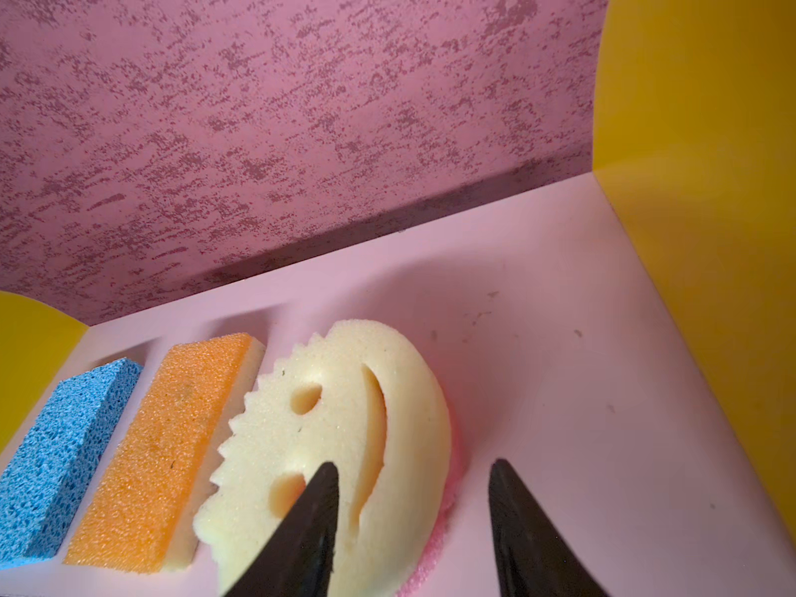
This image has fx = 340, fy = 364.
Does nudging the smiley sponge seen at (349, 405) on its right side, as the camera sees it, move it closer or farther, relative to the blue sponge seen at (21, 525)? closer
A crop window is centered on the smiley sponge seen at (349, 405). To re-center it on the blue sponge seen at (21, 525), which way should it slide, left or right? left
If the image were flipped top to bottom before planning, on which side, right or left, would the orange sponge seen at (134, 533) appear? left
